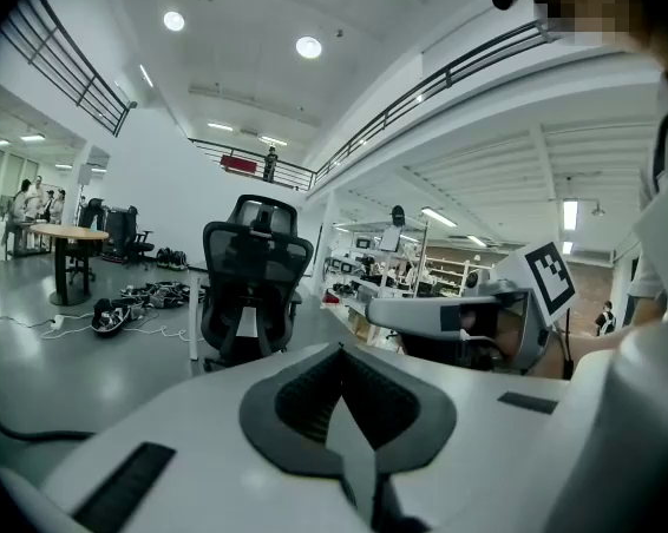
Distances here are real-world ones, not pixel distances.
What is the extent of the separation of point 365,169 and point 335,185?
3.688 ft

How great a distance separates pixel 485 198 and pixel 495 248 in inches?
126.76

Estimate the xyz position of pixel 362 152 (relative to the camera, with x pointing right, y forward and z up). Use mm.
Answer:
(445, 2454, 1775)

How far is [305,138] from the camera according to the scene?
258.51 inches

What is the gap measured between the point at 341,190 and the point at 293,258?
10.499 ft

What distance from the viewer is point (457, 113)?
108.6cm

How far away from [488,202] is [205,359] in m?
4.54

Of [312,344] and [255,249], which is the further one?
[312,344]

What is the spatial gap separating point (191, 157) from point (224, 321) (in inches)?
173.30

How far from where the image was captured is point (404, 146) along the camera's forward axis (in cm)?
175.8

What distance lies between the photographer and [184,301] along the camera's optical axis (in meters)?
1.93

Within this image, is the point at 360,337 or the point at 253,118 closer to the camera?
the point at 360,337

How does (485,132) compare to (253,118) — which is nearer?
(485,132)

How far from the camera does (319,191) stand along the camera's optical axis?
4.60 meters

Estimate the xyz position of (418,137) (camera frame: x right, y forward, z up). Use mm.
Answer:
(915, 1552, 1401)

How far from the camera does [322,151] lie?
6070 mm

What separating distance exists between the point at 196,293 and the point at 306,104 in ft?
21.60

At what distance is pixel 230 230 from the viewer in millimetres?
708

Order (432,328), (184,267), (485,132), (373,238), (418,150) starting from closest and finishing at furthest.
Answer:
(432,328) → (485,132) → (418,150) → (373,238) → (184,267)

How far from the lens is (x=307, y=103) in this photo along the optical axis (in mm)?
4522

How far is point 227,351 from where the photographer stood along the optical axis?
0.76m

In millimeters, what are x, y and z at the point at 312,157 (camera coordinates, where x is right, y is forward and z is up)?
(-962, 6879, 4691)

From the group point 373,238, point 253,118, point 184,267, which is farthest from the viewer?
point 253,118
